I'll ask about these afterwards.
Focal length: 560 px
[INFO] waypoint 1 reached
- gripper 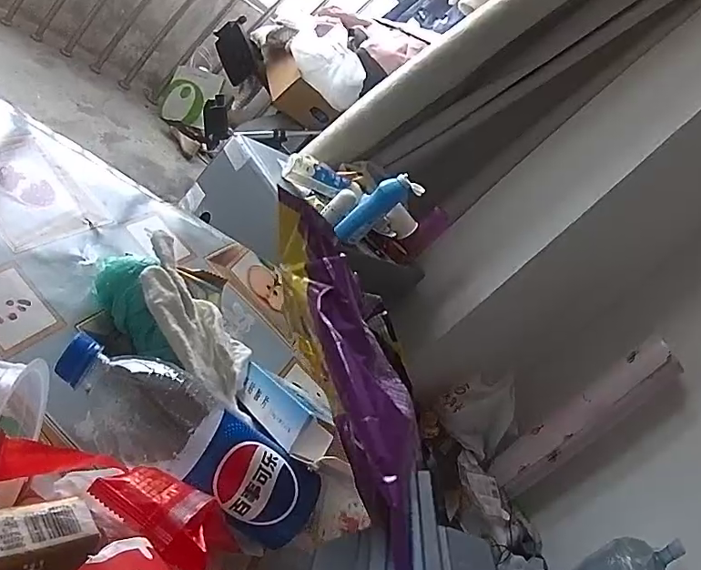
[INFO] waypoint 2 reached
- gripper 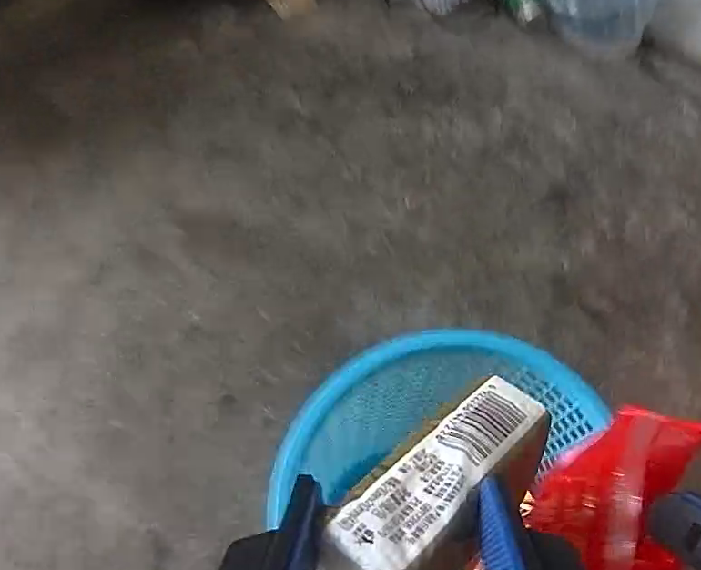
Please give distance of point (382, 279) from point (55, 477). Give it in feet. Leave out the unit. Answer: 1.2
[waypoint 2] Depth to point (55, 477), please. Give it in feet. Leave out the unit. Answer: 1.4
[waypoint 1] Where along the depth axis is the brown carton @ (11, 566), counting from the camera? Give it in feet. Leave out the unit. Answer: 0.6
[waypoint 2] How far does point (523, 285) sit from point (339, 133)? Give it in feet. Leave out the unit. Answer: 0.9
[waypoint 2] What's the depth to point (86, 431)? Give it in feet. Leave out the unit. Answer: 1.5
